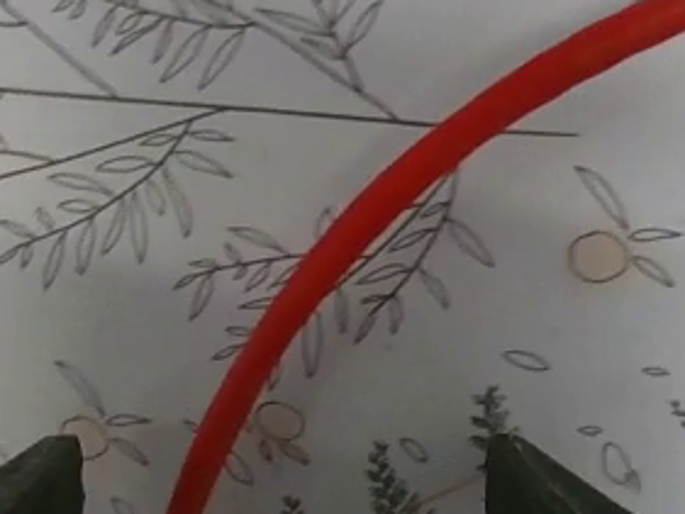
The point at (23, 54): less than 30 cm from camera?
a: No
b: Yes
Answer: b
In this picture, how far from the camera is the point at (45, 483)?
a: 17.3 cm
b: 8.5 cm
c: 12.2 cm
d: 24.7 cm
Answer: c
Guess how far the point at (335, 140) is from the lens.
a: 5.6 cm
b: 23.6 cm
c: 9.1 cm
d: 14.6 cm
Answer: d
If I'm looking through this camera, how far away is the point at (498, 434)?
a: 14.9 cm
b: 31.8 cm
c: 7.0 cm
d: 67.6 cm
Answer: a
